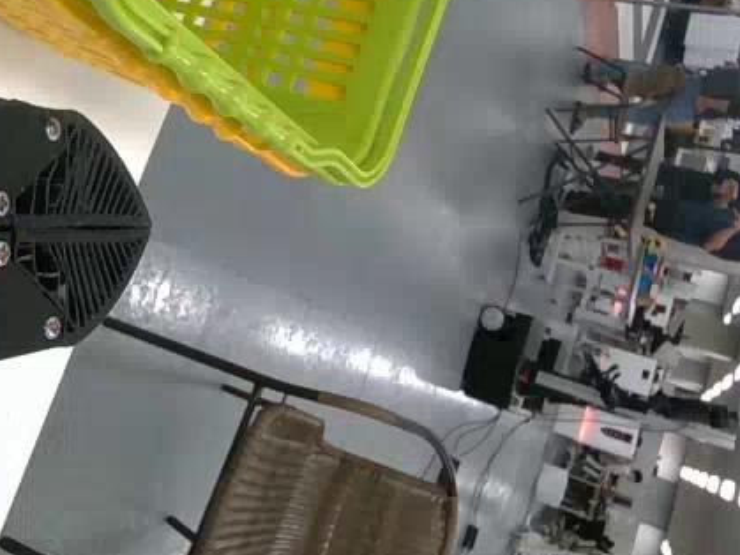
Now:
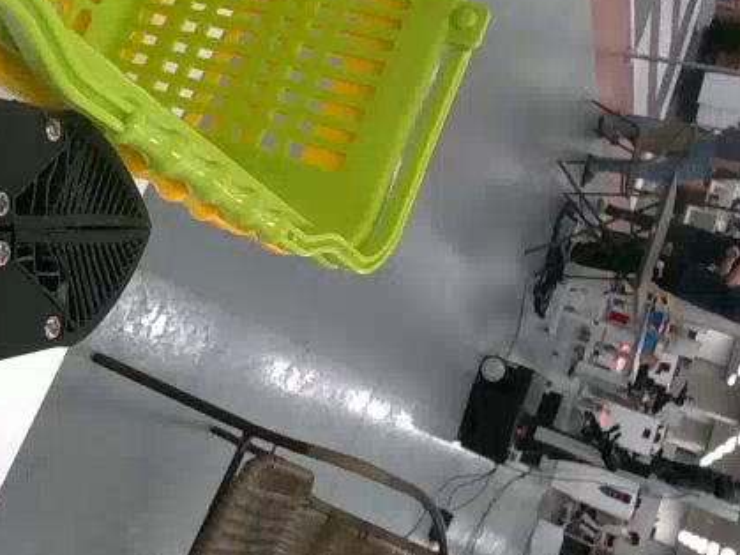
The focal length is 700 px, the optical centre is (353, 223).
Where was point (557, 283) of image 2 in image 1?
[551, 232]
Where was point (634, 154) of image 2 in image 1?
[622, 99]
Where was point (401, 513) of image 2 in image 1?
[411, 458]
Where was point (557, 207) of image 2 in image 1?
[547, 156]
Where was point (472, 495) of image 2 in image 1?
[477, 441]
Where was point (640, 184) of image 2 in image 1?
[629, 129]
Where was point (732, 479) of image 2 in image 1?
[727, 410]
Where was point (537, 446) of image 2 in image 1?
[538, 390]
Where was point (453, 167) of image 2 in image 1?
[442, 120]
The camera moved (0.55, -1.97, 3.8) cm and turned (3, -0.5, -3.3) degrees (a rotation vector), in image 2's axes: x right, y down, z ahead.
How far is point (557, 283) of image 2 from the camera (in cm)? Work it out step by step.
Match in image 1: (551, 232)
Lens distortion: small
Corrected for the turn = (551, 232) rotated by (-3, 0.5, 3.3) degrees = (556, 280)
Disparity in y = 280 − 283 = -3 px, too small to triangulate
Estimated depth ≈ 540.8 cm
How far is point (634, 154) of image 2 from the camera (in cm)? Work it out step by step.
Match in image 1: (622, 99)
Lens distortion: small
Corrected for the turn = (622, 99) rotated by (-3, 0.5, 3.3) degrees = (633, 152)
Disparity in y = 152 − 154 = -2 px, too small to triangulate
Estimated depth ≈ 522.3 cm
